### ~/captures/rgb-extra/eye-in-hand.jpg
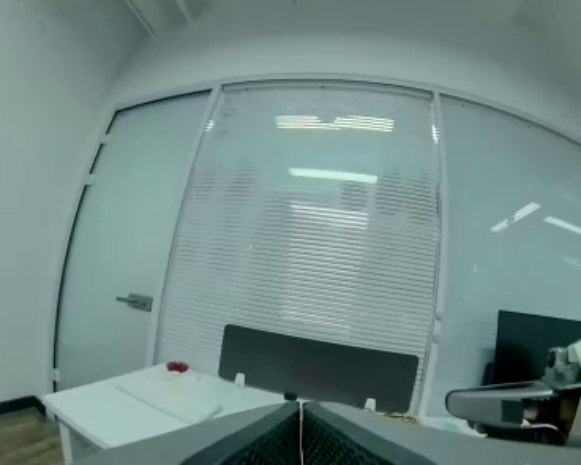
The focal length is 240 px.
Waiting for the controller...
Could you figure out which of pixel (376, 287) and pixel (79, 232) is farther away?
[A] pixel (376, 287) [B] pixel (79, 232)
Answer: [B]
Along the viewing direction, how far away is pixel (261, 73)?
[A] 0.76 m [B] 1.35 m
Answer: [B]
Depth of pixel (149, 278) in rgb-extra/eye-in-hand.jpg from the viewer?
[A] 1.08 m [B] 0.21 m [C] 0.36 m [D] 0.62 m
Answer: [A]
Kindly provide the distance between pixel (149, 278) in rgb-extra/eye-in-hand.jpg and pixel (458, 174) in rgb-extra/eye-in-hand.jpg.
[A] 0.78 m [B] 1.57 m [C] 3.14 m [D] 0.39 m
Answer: [B]
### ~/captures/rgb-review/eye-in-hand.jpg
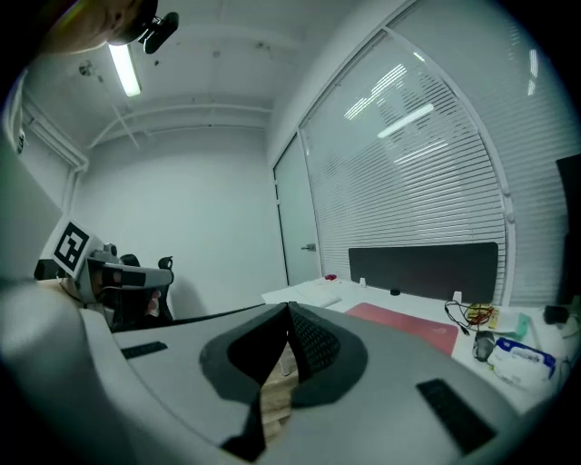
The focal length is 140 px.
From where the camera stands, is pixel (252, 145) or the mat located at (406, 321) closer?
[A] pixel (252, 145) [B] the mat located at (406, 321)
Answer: [B]
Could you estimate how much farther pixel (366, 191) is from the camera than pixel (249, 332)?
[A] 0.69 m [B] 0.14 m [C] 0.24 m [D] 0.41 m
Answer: [A]
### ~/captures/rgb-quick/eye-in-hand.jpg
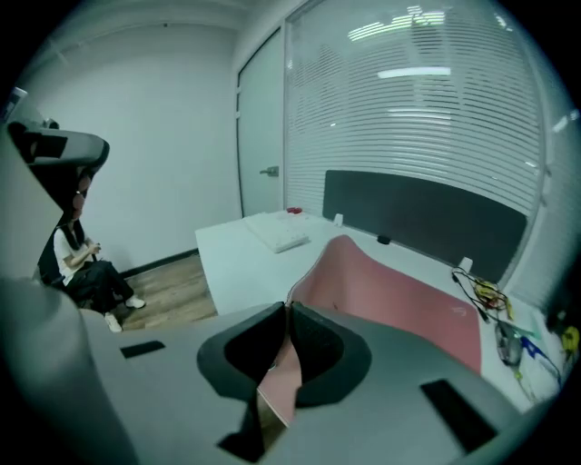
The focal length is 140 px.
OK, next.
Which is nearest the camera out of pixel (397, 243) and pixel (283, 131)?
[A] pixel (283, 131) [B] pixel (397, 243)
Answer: [B]
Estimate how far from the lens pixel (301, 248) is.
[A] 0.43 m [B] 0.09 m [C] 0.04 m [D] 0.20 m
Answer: [A]
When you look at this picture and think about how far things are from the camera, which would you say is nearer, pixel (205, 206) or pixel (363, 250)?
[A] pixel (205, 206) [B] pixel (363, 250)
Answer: [B]
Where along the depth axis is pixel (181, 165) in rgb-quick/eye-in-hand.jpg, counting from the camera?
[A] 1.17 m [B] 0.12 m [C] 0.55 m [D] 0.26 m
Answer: [A]
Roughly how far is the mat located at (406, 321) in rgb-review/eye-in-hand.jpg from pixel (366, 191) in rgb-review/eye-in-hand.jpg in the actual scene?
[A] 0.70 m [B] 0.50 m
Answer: [A]
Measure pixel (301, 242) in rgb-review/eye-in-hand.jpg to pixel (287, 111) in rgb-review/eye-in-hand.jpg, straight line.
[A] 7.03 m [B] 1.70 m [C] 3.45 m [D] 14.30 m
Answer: [B]
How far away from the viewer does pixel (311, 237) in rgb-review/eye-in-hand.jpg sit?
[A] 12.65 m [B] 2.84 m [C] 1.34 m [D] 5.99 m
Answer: [C]
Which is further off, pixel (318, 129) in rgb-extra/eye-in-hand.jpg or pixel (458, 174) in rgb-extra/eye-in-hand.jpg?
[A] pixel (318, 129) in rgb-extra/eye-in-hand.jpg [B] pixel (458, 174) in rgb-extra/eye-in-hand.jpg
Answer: [A]
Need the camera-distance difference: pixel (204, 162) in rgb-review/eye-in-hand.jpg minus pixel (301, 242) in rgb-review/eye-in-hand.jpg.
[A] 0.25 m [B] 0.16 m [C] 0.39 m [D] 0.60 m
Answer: [A]
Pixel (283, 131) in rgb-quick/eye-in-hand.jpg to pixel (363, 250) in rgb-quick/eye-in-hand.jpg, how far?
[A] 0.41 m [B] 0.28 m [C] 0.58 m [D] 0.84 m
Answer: [D]
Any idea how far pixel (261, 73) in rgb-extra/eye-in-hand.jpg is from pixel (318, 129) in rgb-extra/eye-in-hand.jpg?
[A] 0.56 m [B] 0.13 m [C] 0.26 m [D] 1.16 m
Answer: [A]
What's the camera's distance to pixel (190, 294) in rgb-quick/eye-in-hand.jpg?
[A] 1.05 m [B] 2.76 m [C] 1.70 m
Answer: [A]
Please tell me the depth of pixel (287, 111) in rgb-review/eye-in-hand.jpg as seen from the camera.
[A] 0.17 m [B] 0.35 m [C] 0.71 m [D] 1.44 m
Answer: [D]
